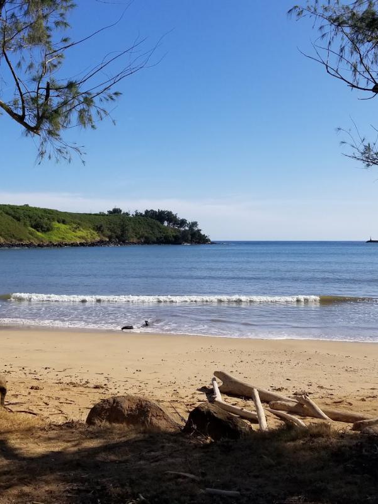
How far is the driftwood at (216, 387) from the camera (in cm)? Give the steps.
Edges: (213, 376), (219, 401)
Real size ≈ 32.6 cm
Size in pixels = √((219 - 213)² + (401 - 376)²) = 26 px
Focal length ≈ 530 px
Distance from the camera = focal length × real size / size in pixels = 530 × 32.6 / 26 = 664.5 cm
